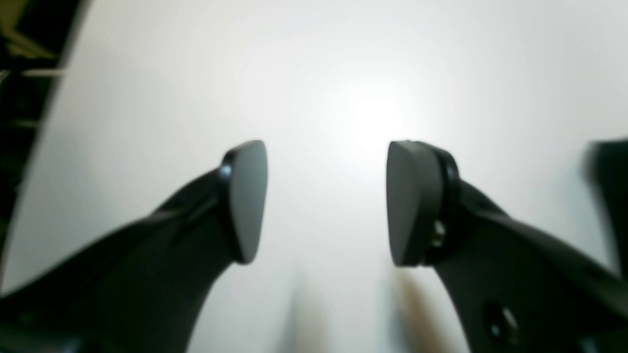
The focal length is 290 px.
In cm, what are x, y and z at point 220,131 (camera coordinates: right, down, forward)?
(-7.5, -3.6, 24.2)

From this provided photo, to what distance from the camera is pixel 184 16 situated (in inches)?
11.68

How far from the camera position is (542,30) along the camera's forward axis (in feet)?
0.61

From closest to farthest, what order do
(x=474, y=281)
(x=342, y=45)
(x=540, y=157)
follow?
(x=474, y=281) → (x=540, y=157) → (x=342, y=45)

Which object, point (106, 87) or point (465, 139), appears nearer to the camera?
point (465, 139)

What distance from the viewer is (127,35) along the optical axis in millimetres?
313

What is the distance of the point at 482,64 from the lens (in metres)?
0.19

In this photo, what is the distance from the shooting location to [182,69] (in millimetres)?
276

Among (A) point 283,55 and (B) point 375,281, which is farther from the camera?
(A) point 283,55

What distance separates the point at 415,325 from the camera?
162 mm

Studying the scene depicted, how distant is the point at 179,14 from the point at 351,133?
0.23 m

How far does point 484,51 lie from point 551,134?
0.07 m

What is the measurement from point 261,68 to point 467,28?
6.31 inches

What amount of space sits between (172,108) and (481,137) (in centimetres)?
24.7

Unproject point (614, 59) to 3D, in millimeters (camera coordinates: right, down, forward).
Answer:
(186, -72, 169)

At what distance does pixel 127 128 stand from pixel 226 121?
3.99 inches

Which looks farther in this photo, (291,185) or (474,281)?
(291,185)

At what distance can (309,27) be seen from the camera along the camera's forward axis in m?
0.25

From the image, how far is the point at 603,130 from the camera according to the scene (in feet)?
0.53

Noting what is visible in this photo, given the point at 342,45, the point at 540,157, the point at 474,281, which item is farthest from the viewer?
the point at 342,45

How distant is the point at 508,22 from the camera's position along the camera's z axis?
19.6 centimetres

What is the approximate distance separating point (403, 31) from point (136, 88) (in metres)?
0.25

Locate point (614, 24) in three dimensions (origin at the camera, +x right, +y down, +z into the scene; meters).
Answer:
(0.193, -0.098, 0.175)
